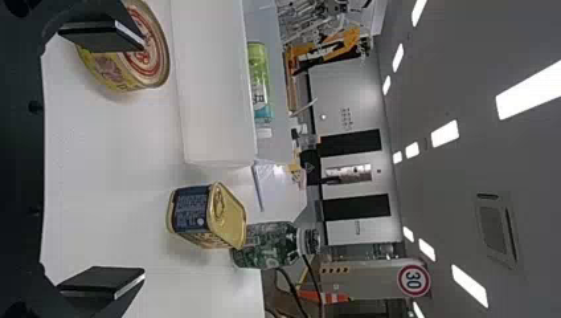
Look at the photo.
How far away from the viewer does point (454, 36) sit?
around 4.0 m
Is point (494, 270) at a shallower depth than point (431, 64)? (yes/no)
yes
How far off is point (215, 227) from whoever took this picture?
around 0.3 m
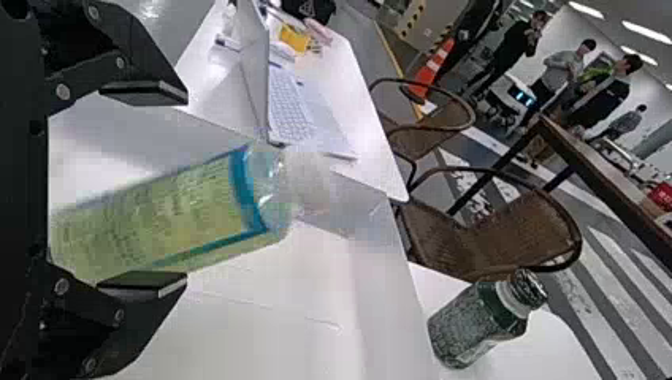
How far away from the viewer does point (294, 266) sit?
around 0.4 m
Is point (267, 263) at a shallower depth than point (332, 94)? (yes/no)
yes
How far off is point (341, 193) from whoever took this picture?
around 0.4 m
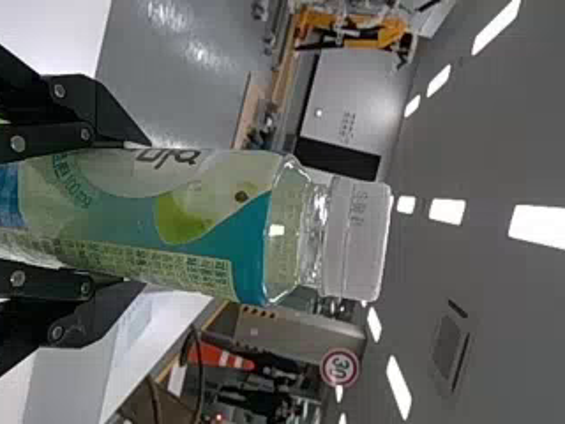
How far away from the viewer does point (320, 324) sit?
around 8.0 m
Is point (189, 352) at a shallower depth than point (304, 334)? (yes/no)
yes
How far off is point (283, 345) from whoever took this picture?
around 8.0 m
